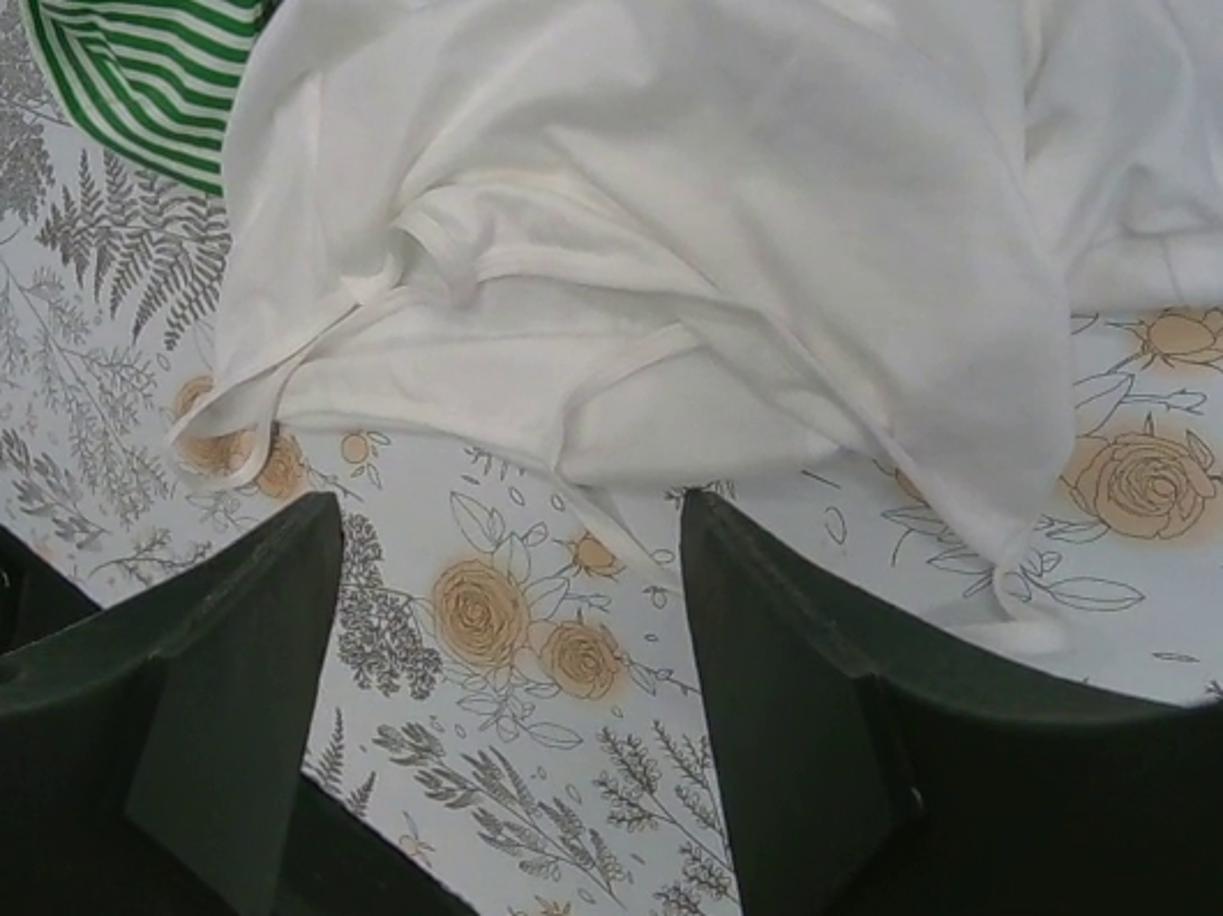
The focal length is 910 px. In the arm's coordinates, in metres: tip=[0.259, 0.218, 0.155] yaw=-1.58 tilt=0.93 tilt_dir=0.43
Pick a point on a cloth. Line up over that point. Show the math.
Cloth: pixel (974, 111)
Spot straight below the gripper: (729, 437)
Offset right in the image: about 0.061 m
Offset up in the image: about 0.080 m
Image right, in the arm's axes = (cos(yaw), sin(yaw)) = (cos(-1.58), sin(-1.58)) = (-0.009, -1.000)
Image up, in the arm's axes = (-sin(yaw), cos(yaw)) = (1.000, -0.009)
Move = offset right * image right + offset up * image up = 0.061 * (-0.009, -1.000) + 0.080 * (1.000, -0.009) = (0.079, -0.062) m
New position = tip + move = (0.259, 0.218) + (0.079, -0.062) = (0.338, 0.156) m
Distance to move = sqrt(0.079^2 + (-0.062)^2) = 0.100 m
Lined up already (within 0.02 m)? 0.100 >= 0.02, so no
